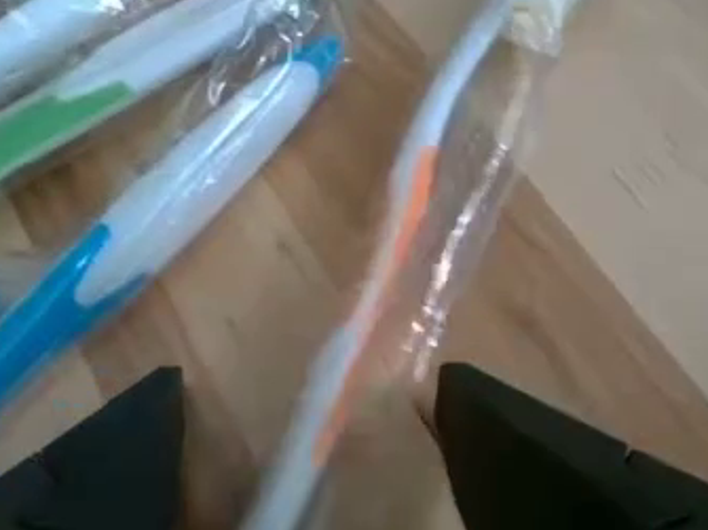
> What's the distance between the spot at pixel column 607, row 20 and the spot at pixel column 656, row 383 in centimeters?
~7.8 centimeters
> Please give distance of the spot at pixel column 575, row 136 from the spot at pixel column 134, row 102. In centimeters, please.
~8.5 centimeters
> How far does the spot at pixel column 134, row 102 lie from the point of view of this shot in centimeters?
~12.5 centimeters
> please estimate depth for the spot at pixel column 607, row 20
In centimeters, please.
~15.2 centimeters
